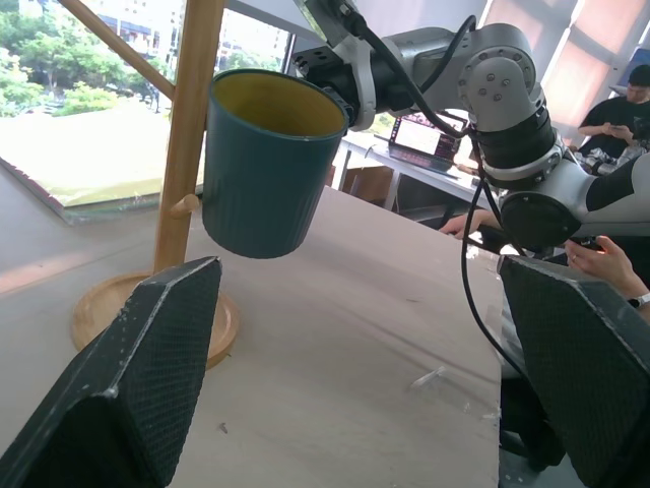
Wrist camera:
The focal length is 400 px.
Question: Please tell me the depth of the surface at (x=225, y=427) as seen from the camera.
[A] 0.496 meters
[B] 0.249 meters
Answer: [B]

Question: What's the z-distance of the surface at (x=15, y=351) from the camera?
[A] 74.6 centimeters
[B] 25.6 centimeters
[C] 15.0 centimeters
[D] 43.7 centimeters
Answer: [B]

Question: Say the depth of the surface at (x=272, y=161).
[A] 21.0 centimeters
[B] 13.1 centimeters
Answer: [A]

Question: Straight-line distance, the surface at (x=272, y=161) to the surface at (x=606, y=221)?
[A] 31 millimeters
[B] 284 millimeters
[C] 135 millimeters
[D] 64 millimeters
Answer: [B]

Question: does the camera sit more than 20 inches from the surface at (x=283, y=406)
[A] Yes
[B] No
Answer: [B]

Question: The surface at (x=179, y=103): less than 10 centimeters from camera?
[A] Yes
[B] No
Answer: [B]

